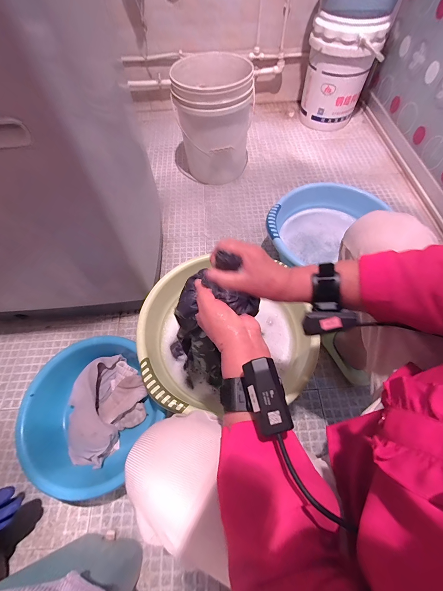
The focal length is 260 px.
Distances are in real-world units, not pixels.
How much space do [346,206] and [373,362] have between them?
655 mm

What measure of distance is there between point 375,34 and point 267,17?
486 millimetres

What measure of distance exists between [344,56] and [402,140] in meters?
0.420

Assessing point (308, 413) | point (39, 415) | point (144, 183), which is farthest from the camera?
point (144, 183)

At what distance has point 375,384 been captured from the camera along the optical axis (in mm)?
442

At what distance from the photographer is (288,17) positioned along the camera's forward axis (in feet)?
3.809

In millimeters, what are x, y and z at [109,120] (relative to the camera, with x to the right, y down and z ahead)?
(-329, -515, 765)

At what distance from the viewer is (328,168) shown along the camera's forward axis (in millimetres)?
1182

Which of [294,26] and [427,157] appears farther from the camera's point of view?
[294,26]

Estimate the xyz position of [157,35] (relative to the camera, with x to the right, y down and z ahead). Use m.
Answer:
(-0.292, -1.186, 1.185)

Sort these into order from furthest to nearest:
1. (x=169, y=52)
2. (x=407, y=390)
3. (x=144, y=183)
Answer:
(x=169, y=52) → (x=144, y=183) → (x=407, y=390)

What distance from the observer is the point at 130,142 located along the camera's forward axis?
2.851 ft

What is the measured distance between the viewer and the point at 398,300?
1.056ft

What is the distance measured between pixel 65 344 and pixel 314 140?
1.402 m

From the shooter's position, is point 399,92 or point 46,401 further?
point 399,92

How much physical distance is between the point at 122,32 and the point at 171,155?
0.534 m

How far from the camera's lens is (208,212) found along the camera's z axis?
1.078m

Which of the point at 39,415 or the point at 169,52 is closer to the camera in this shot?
the point at 39,415

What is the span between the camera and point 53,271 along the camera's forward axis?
642mm

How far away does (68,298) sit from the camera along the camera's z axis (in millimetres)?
721

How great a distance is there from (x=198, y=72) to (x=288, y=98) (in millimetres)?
676

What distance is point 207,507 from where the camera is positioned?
271 mm

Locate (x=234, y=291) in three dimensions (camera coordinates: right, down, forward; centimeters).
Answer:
(1.8, -0.6, 36.3)
